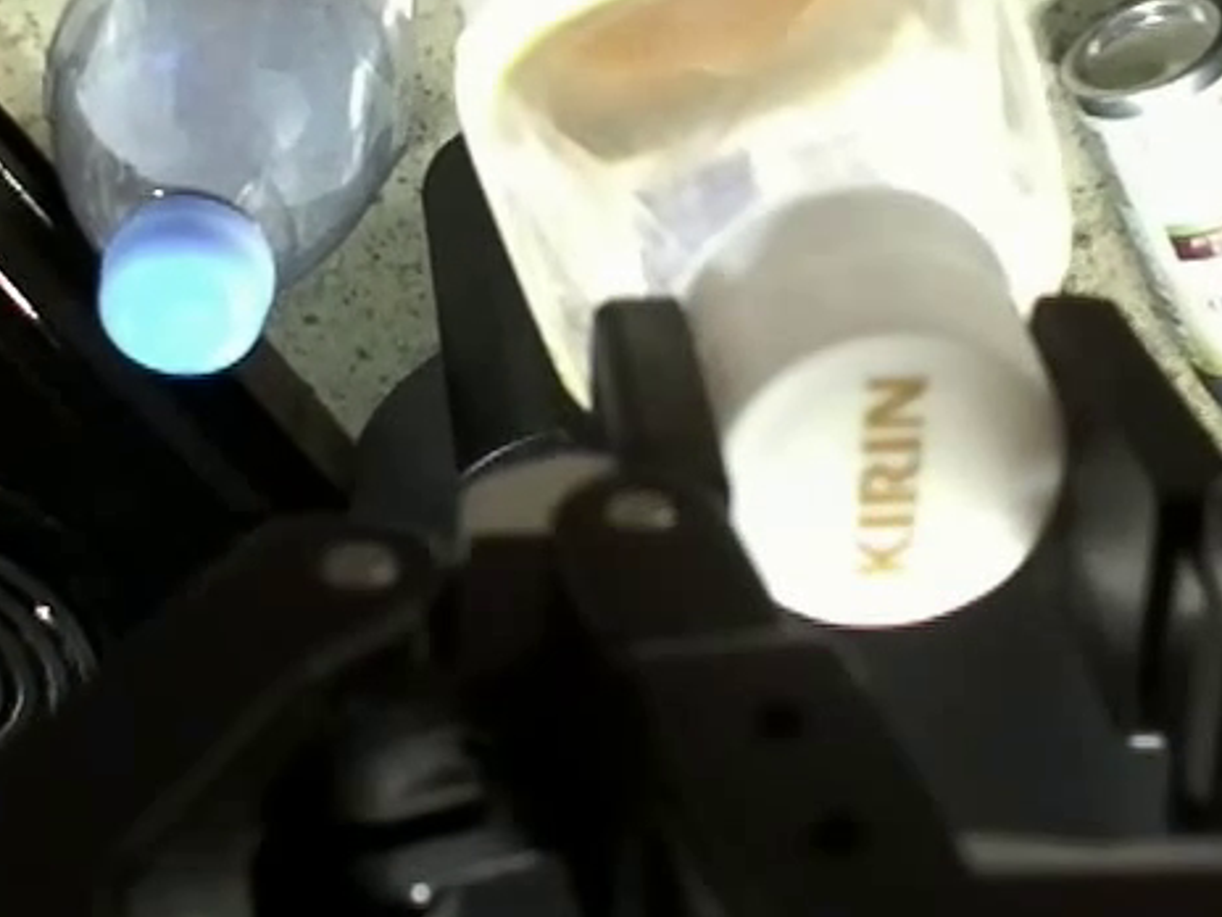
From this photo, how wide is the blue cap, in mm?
approx. 32 millimeters
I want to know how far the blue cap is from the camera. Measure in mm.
approx. 355 millimeters
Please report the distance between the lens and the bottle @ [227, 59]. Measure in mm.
approx. 388 millimeters
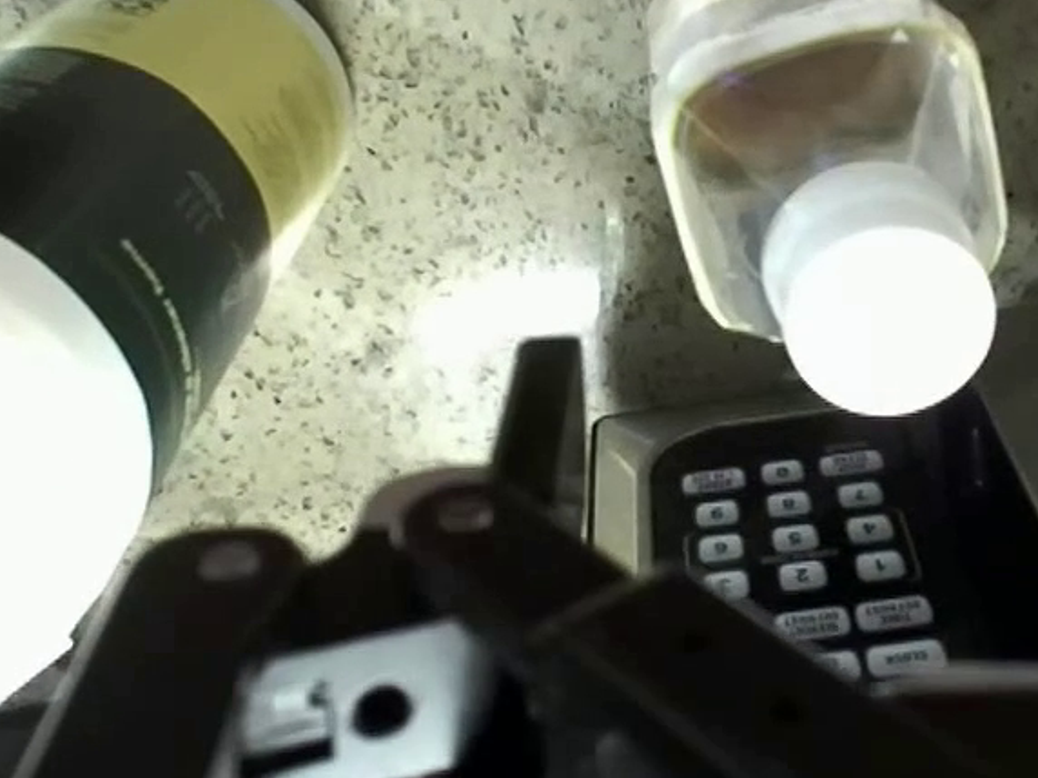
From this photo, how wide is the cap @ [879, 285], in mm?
approx. 30 millimeters
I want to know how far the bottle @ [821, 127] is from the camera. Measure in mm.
approx. 216 millimeters
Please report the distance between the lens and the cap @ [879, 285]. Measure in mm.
approx. 191 millimeters
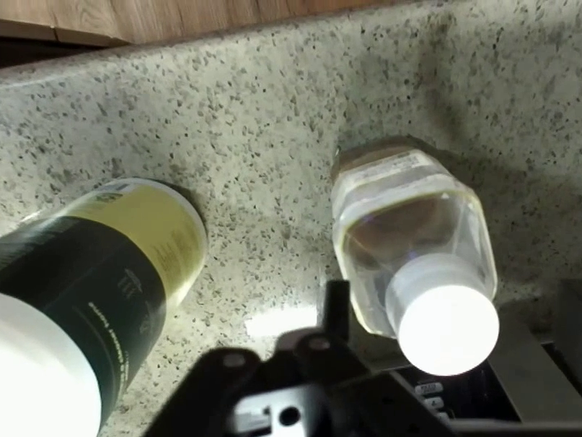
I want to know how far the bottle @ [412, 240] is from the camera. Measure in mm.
approx. 187 millimeters
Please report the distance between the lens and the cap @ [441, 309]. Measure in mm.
approx. 160 millimeters
